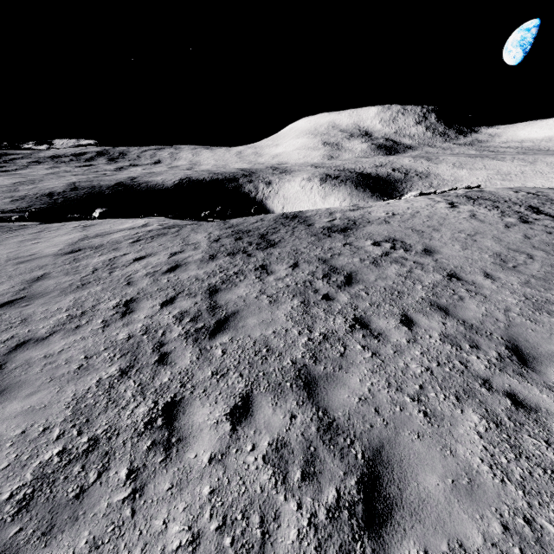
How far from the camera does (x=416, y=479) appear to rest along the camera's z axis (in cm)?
315

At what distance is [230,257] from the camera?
33.6 ft

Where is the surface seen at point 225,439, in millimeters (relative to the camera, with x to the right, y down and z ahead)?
(-679, 2141, 3654)

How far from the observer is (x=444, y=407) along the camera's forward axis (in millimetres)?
4074

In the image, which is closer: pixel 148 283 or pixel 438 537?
pixel 438 537

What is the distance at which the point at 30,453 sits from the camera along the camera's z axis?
352 centimetres

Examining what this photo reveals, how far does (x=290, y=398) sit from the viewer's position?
4.26 m

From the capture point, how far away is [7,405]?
4227mm

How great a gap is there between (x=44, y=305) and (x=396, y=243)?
1183cm

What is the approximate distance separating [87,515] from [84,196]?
312 feet

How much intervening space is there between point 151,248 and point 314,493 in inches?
426

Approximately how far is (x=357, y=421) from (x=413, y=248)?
27.9ft

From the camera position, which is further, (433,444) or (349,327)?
(349,327)

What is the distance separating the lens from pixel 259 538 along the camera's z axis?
270cm

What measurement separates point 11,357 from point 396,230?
1378cm

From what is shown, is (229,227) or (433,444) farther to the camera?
(229,227)

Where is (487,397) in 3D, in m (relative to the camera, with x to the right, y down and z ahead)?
(3.20, 1.83, 4.21)

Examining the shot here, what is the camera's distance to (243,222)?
15617 millimetres

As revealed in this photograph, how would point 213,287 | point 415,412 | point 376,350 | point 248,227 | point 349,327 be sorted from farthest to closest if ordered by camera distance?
point 248,227 → point 213,287 → point 349,327 → point 376,350 → point 415,412

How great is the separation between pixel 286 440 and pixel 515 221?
16.8m

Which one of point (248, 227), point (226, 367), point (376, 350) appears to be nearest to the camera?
point (226, 367)

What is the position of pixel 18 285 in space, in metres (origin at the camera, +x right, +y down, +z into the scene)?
(-7.75, 0.25, 8.31)

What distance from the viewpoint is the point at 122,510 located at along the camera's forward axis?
9.65 feet
